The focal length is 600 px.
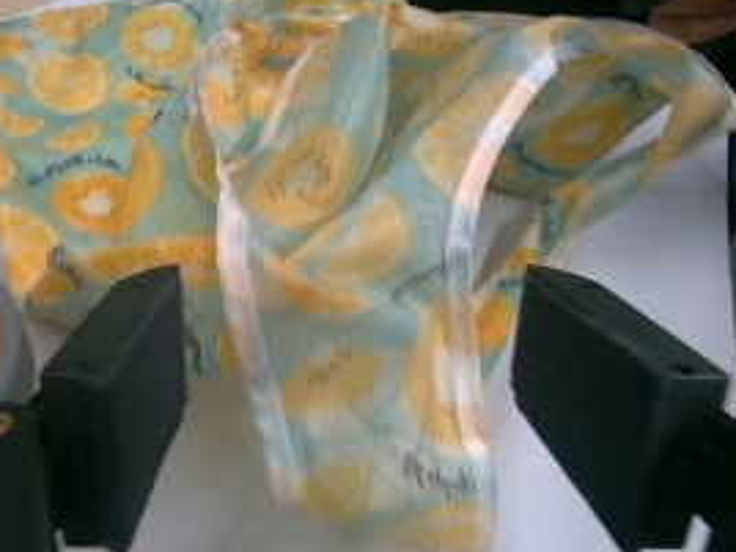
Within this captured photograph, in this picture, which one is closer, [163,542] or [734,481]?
[734,481]

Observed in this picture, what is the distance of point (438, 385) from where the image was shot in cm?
16.1

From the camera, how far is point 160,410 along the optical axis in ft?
0.27

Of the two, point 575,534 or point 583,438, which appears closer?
point 583,438

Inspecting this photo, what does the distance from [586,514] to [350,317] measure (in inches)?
5.46

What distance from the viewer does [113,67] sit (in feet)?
1.18

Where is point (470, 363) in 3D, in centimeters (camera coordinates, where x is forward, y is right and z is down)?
(16.5, 2.7, 2.4)

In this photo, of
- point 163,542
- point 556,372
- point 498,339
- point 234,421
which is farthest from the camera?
point 498,339

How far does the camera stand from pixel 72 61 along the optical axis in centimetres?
35.3

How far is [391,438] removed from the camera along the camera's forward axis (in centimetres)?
15.7

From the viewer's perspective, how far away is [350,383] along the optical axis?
0.15 m

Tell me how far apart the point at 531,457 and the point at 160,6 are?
0.38 meters

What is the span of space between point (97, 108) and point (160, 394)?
0.974 feet

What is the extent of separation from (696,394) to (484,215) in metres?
0.27

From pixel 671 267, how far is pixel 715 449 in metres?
0.30

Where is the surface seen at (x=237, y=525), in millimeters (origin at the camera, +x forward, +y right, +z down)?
(194, -43, 83)

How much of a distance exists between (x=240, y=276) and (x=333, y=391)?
0.04 metres

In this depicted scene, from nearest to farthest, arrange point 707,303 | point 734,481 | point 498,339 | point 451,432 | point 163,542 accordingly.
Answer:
point 734,481, point 451,432, point 163,542, point 498,339, point 707,303

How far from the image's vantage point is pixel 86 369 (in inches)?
2.66

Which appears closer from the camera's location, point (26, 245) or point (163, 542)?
point (163, 542)

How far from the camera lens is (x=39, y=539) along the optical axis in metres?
0.05

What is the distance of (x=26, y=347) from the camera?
0.12 metres

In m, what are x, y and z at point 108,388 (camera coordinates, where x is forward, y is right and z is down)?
(0.065, -0.030, 0.013)
